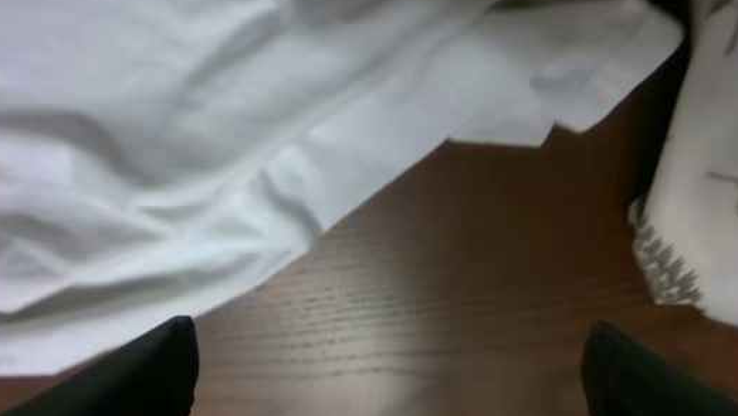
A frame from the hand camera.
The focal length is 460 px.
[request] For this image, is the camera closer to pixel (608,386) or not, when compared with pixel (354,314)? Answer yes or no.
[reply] Yes
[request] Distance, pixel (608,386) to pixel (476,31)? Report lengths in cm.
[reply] 16.4 cm
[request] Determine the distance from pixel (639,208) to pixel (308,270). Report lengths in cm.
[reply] 16.6 cm
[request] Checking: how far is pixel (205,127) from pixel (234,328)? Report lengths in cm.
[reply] 10.8 cm
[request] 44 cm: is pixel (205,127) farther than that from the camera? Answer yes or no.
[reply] No
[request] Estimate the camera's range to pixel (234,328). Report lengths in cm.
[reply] 25.2 cm
